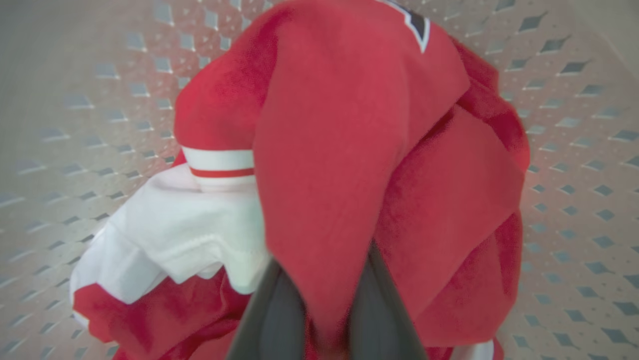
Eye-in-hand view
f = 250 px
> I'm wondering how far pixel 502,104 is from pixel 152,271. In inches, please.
7.4 in
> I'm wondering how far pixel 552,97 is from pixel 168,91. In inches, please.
6.6 in
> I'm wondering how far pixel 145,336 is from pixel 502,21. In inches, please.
8.3 in
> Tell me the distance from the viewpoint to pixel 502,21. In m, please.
0.095 m
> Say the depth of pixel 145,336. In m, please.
0.111 m
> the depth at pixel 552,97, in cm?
10.7 cm
